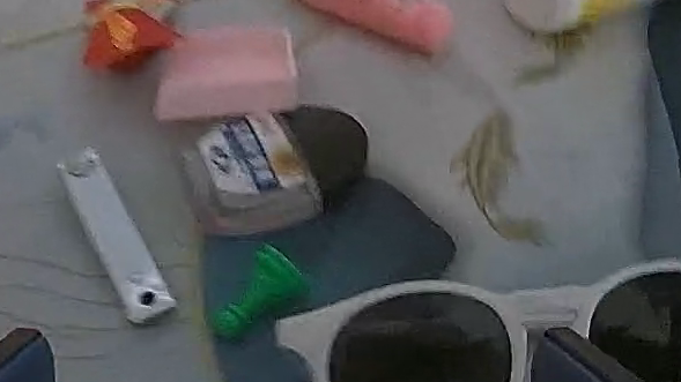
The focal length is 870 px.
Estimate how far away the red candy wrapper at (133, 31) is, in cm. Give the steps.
Physical size ≈ 2.7 cm
Edges: (89, 31), (174, 31)
Size in pixels = 174 - 89 = 85 px
Depth = focal length × physical size / size in pixels = 870 × 2.7 / 85 = 27.6 cm
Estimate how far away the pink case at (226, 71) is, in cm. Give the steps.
Physical size ≈ 4.1 cm
Edges: (161, 77), (294, 65)
Size in pixels = √((294 - 161)² + (77 - 65)²) = 134 px
Depth = focal length × physical size / size in pixels = 870 × 4.1 / 134 = 26.6 cm
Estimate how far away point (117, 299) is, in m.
0.227
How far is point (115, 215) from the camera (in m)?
0.237
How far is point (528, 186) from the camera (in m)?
0.248
